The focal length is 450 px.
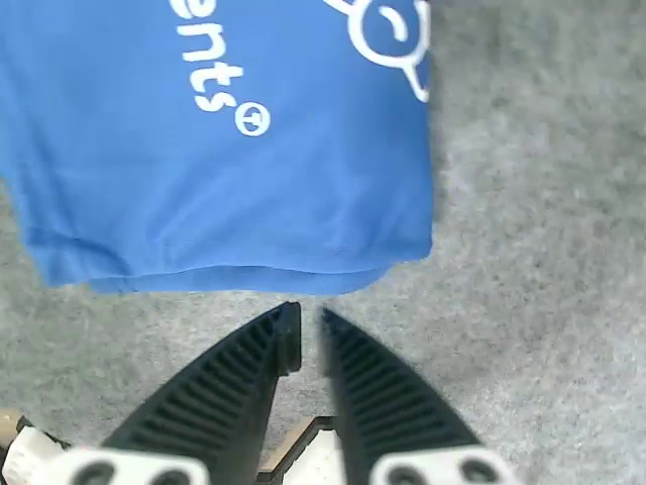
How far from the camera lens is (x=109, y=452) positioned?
2.94 inches

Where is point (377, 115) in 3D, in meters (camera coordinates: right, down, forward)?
(0.016, -0.047, 0.167)

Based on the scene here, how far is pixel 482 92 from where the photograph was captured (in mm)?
188

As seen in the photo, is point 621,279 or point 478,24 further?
point 621,279

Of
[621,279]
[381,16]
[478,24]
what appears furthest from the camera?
[621,279]

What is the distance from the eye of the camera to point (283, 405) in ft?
0.870

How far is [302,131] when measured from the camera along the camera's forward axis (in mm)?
171

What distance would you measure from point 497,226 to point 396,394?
139mm

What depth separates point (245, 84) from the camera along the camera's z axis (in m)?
0.170

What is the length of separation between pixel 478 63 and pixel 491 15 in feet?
0.056

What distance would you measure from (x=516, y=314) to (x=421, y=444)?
0.563 ft

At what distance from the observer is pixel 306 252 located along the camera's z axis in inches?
7.23

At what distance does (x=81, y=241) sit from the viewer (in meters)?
0.190

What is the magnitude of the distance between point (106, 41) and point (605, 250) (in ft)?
0.763

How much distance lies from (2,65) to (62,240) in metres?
0.071

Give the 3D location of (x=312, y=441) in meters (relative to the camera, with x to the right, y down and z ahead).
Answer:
(-0.012, 0.118, 0.272)

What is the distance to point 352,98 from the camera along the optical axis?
0.539 ft

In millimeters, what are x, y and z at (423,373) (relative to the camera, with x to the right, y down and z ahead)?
(50, 72, 253)

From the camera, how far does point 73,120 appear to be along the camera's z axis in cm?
18.0

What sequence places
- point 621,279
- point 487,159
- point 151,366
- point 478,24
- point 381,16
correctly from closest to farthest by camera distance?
point 381,16 → point 478,24 → point 487,159 → point 621,279 → point 151,366

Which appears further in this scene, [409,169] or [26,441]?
[26,441]

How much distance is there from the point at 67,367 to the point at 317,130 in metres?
0.199

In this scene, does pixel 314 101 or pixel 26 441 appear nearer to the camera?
pixel 314 101
